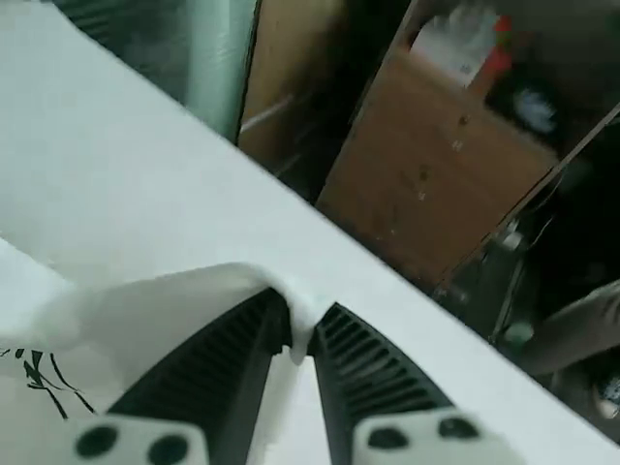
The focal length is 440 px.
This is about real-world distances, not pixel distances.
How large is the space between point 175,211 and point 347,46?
77.28 inches

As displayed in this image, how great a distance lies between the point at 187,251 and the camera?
45.5 cm

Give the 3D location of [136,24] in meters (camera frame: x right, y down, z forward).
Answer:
(-0.479, -0.544, 1.145)

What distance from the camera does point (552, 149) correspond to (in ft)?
3.815

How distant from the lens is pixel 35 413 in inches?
13.04

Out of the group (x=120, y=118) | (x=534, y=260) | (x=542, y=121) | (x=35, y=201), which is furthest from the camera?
(x=534, y=260)

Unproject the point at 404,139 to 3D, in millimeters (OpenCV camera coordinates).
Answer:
(267, -295, 1371)

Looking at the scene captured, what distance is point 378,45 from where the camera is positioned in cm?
223.1

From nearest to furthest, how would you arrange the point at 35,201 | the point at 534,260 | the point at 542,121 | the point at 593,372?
the point at 35,201, the point at 542,121, the point at 593,372, the point at 534,260

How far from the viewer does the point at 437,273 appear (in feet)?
5.068

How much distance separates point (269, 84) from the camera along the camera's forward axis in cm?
180.8

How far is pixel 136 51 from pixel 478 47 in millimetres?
935

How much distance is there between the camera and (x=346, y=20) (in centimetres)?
203.6

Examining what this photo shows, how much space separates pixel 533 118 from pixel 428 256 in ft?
1.817

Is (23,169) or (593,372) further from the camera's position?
(593,372)

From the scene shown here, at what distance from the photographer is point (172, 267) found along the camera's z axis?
1.442 feet

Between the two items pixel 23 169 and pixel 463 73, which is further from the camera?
pixel 463 73

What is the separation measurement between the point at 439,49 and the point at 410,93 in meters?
0.139

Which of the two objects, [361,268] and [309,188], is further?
[309,188]

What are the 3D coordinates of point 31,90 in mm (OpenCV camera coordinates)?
(-341, -169, 518)

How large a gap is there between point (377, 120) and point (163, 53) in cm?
67.5

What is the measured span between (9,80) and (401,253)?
130.6 centimetres

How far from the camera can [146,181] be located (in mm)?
490
